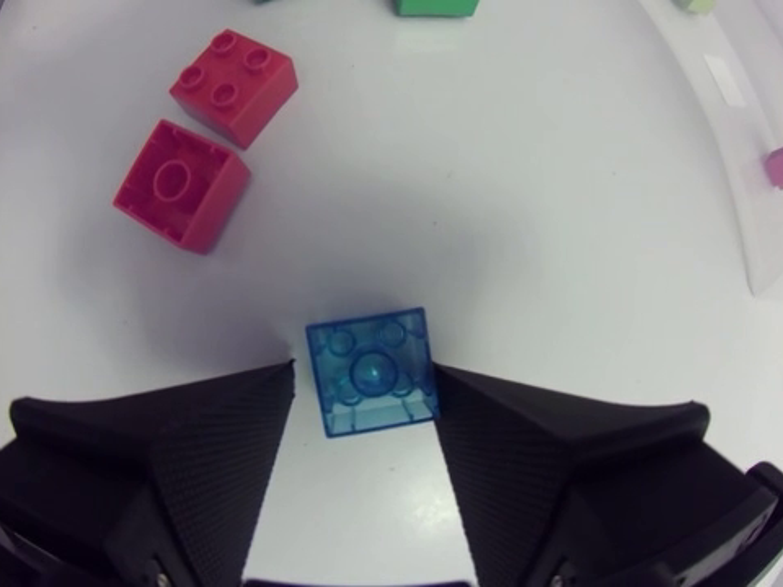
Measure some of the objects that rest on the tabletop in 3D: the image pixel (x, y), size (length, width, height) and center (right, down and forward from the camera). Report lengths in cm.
1. red toy block: [185, 186], [3.7, 3.2, 2.4], [-6.5, -3.2, 10.1] cm
2. red toy block: [238, 83], [3.7, 3.4, 2.3], [-5.2, -6.9, 10.4] cm

